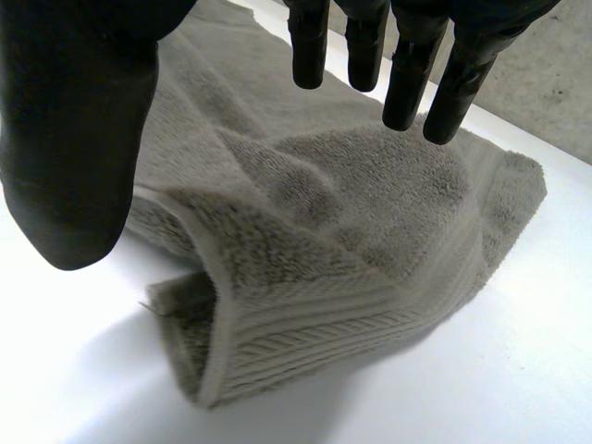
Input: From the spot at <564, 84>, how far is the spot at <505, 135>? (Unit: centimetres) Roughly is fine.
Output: about 13 centimetres
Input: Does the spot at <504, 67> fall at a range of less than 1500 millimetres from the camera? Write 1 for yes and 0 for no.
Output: 1
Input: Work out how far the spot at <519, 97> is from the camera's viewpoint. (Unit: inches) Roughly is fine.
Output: about 26 inches
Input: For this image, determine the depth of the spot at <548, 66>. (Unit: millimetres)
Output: about 609 millimetres
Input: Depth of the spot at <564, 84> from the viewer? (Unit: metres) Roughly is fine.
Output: about 0.60 metres
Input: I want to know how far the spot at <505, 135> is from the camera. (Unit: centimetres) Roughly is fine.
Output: about 61 centimetres
